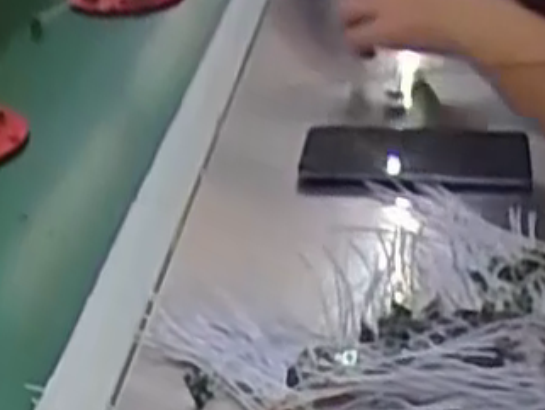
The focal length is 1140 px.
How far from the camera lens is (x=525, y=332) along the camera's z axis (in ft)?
1.810

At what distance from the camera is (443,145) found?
0.841 metres

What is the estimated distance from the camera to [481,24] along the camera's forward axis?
810mm

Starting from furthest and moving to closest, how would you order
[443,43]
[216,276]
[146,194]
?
[443,43], [146,194], [216,276]

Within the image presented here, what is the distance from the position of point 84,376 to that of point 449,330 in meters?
0.195

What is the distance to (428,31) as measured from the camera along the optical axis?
0.864m

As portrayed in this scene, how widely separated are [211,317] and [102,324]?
2.40 inches

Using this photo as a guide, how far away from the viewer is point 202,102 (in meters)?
0.892

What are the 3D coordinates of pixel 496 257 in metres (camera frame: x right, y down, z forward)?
(0.133, 0.031, 0.676)

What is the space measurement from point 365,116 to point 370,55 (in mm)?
53

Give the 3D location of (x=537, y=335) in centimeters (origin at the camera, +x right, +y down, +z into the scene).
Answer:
(13.0, 6.4, 55.6)

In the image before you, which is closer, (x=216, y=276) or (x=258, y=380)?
(x=258, y=380)

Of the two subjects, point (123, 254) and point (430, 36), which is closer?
point (123, 254)

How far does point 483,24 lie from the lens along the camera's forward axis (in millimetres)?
807

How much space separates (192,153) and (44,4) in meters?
0.288

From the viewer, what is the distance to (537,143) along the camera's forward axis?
2.597ft

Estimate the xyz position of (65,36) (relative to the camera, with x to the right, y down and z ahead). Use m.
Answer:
(-0.192, -0.155, 1.059)

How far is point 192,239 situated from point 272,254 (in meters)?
0.053

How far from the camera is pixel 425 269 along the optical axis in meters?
0.689

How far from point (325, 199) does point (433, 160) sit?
0.361 feet

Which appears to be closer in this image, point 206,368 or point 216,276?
point 206,368

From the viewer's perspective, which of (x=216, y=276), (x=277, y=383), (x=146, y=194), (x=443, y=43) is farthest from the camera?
(x=443, y=43)

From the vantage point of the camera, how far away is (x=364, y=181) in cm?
78.3
